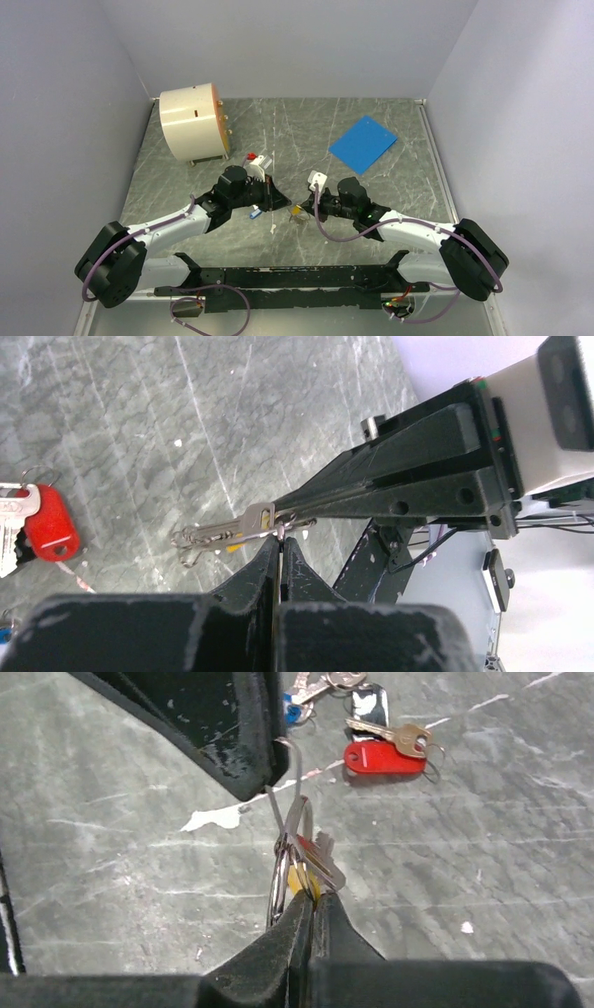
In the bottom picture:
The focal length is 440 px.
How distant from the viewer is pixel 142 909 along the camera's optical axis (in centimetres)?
24.7

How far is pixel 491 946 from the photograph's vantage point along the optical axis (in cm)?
21.8

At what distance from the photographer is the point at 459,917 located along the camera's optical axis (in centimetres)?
22.4

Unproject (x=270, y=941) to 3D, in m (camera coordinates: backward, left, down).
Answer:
(-0.100, 0.006, 0.023)

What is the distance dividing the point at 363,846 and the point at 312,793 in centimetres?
4.4

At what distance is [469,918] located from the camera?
0.223m

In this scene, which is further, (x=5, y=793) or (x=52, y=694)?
(x=52, y=694)

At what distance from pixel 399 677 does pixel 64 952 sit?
0.252 meters

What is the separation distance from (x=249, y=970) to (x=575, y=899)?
0.682 ft

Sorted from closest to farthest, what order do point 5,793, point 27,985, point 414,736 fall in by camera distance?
point 27,985, point 414,736, point 5,793

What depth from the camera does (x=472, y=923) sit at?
222 mm

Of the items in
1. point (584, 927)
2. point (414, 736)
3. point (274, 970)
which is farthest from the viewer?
point (414, 736)

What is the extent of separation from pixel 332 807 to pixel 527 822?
0.111 m

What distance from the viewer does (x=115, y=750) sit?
28.3cm

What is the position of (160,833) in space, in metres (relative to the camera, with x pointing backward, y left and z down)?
(-0.261, 0.078, -0.004)

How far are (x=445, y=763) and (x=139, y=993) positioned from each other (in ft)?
0.811

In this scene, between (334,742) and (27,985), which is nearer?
(27,985)

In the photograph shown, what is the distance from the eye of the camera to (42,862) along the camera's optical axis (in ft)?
0.865

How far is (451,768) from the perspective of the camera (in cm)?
25.2

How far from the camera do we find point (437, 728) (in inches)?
10.28

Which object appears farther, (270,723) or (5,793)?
(5,793)

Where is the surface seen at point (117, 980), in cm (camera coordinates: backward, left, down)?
(-3.5, 1.4, 1.1)

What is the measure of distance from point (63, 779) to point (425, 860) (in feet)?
0.728
